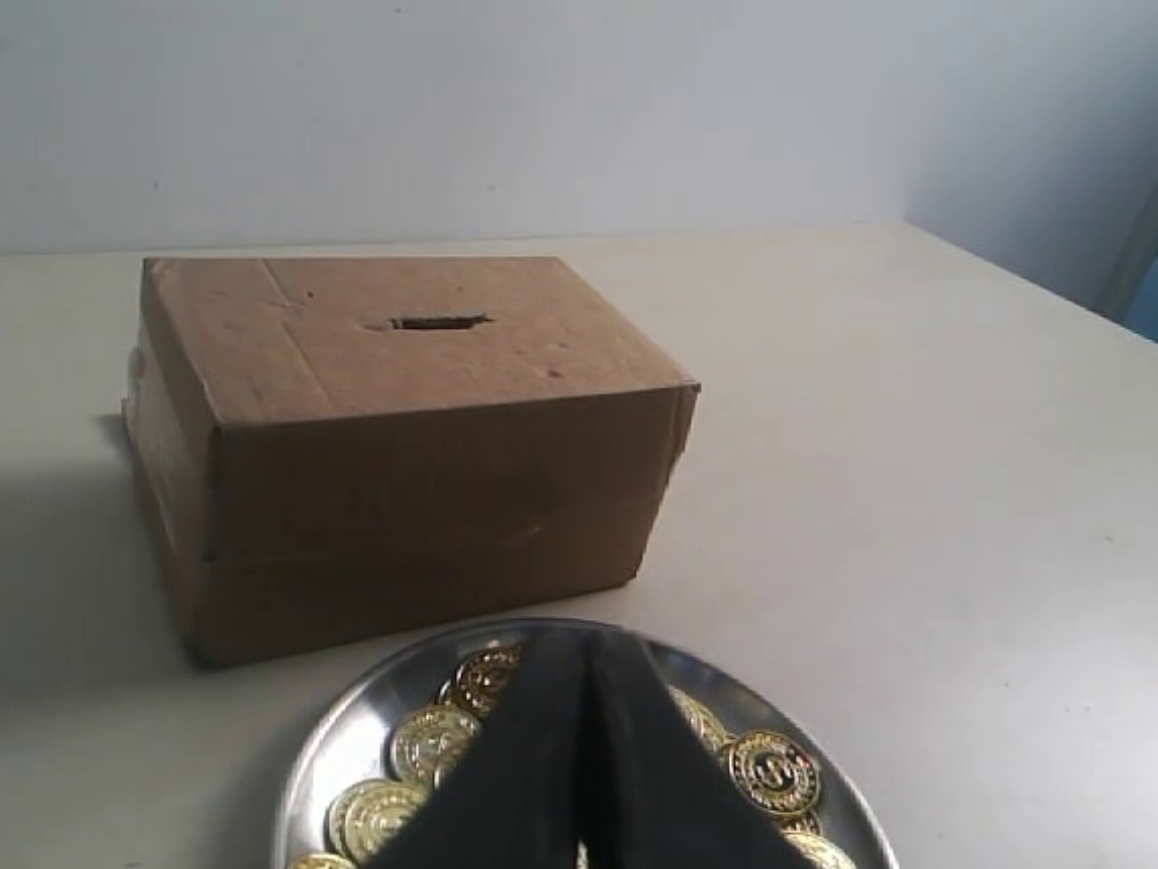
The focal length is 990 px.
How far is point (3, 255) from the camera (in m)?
0.61
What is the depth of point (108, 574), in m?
0.39
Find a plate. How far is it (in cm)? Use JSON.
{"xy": [342, 752], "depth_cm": 33.2}
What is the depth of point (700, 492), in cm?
54.3
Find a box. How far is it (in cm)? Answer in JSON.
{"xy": [382, 445], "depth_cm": 34.3}
